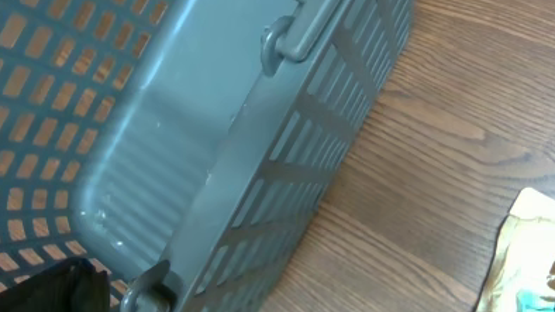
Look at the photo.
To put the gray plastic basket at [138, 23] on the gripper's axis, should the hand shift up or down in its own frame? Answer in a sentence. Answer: In gripper coordinates, the vertical direction toward the gray plastic basket at [138, 23] is down.
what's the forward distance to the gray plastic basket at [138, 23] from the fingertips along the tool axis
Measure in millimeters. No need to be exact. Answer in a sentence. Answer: Ignoring sideways offset, the gray plastic basket at [138, 23] is ahead of the fingertips along the approach axis by 363 millimeters.
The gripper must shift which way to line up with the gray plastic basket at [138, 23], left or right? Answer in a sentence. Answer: Aligning the TCP with the gray plastic basket at [138, 23] requires a shift to the left.
